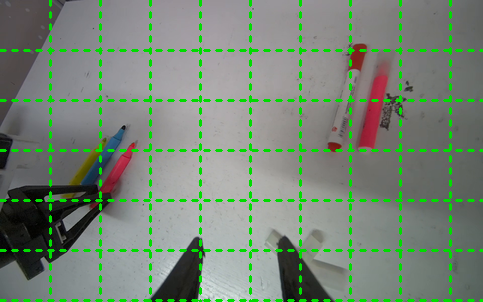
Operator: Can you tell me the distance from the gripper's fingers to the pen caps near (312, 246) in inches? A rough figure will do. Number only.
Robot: 6
